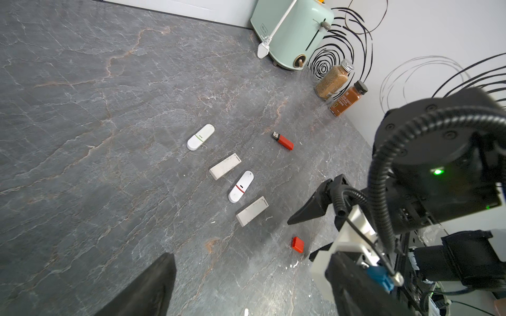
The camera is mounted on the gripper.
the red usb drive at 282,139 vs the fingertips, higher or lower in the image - Higher
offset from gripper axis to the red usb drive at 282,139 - Right: 7cm; down: 5cm
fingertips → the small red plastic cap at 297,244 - 21cm
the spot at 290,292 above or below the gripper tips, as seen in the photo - Below
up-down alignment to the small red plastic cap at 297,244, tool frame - Down: 15cm
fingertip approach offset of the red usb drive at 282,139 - 29cm
